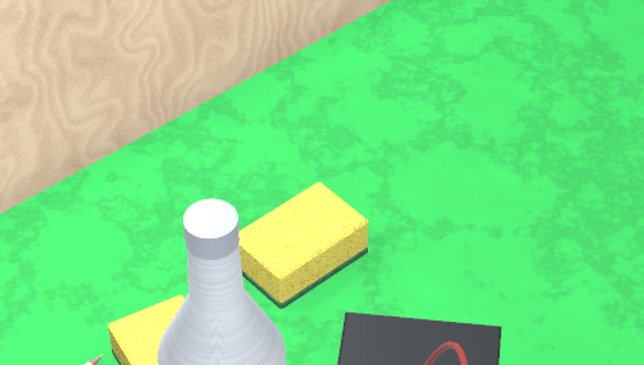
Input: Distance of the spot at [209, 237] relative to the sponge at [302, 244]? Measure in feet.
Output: 1.2 ft
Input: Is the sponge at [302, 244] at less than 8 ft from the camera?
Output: yes
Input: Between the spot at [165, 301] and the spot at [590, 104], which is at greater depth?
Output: the spot at [590, 104]
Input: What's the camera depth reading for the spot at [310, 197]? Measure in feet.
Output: 4.1 ft
